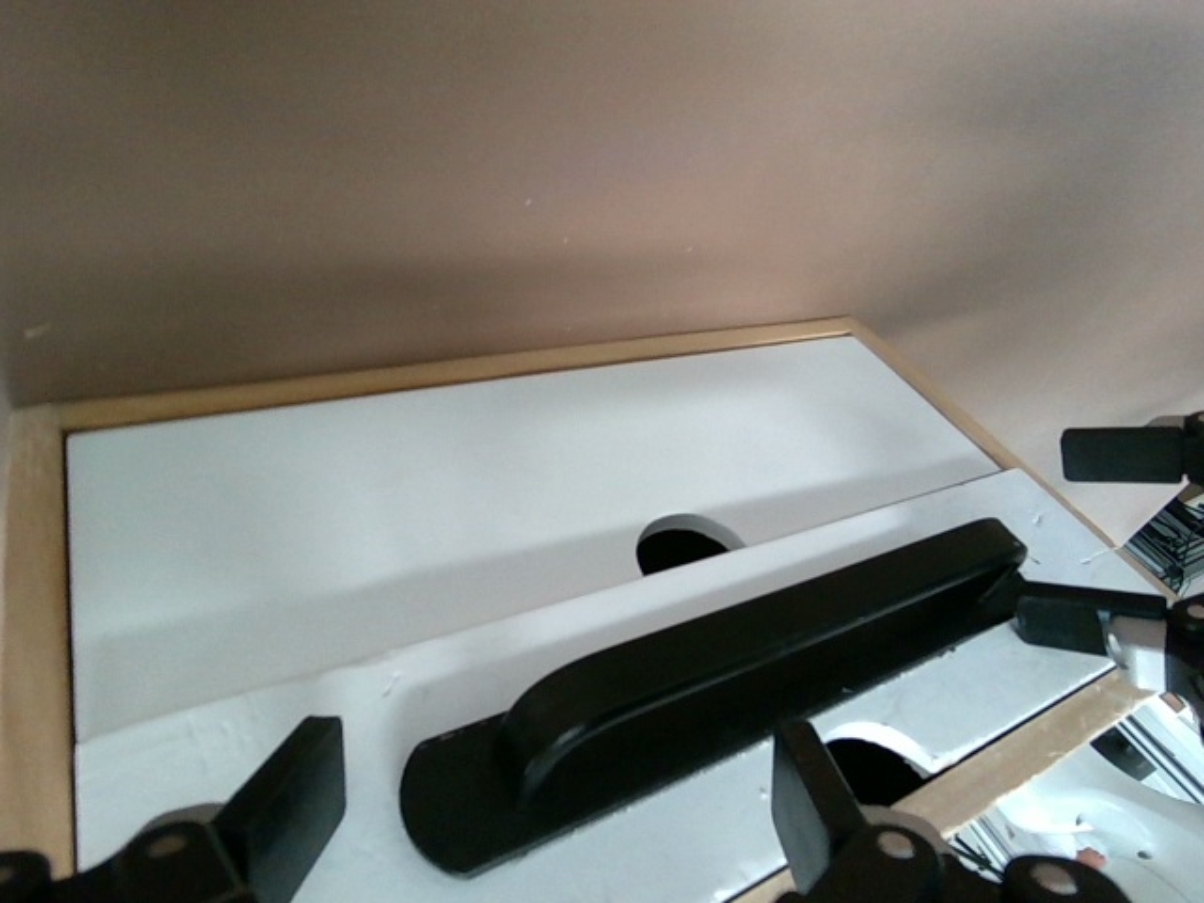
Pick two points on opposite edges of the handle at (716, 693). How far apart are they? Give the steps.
True size: about 3.6 cm
Endpoints: (683, 622), (742, 749)
Size in the image = sqrt((742 - 683)^2 + (749 - 622)^2) = 140 px
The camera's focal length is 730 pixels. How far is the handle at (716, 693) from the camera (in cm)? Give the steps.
Depth = focal length * true size / size in the image = 730 * 3.6 / 140 = 18.8 cm
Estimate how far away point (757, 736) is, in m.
0.19
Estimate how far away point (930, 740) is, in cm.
20.3
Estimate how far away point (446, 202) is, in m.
0.23
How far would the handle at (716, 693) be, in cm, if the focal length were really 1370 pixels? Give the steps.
Depth = focal length * true size / size in the image = 1370 * 3.6 / 140 = 35.2 cm
